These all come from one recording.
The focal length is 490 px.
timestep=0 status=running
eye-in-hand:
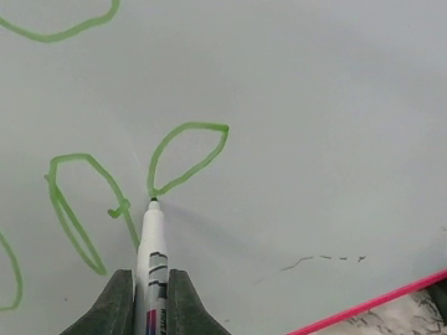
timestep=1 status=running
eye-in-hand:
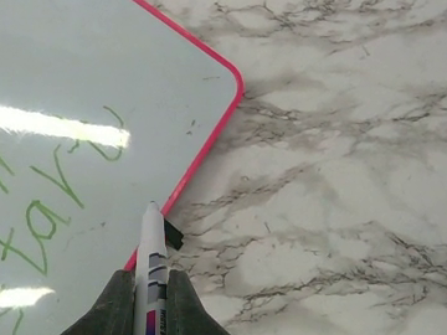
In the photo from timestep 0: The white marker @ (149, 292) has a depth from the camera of 134 mm.
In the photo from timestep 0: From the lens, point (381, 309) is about 282 mm away.
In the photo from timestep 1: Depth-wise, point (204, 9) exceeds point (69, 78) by 142 mm.
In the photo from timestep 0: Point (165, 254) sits 154 mm from the camera.
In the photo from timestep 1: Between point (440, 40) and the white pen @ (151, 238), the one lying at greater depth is point (440, 40).
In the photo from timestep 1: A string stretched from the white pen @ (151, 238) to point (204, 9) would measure 436 mm.
